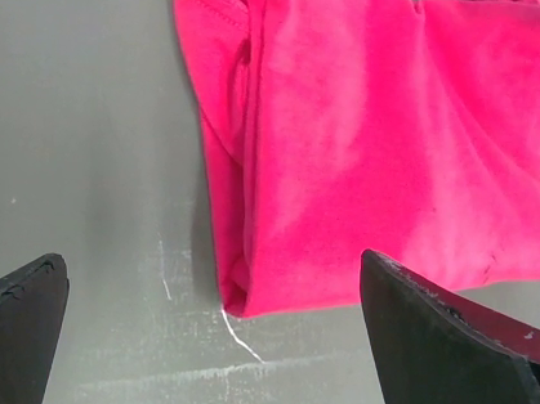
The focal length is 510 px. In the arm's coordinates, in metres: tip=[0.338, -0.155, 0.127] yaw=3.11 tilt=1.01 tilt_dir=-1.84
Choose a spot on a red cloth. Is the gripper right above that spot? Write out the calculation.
Red cloth: pixel (376, 119)
Where the gripper would land: (133, 258)
Offset right in the picture ≈ 0.116 m
Offset up in the picture ≈ 0.072 m
Picture right, in the arm's axes = (cos(yaw), sin(yaw)) = (cos(3.11), sin(3.11)) = (-1.000, 0.032)
Picture up, in the arm's axes = (-sin(yaw), cos(yaw)) = (-0.032, -1.000)
Move = offset right × picture right + offset up × picture up = 0.116 × (-1.000, 0.032) + 0.072 × (-0.032, -1.000) = (-0.118, -0.068) m
New position = tip + move = (0.338, -0.155) + (-0.118, -0.068) = (0.220, -0.223) m
Length of the move = √((-0.118)² + (-0.068)²) = 0.136 m
Lined up (within 0.02 m)? 0.136 ≥ 0.02, so no
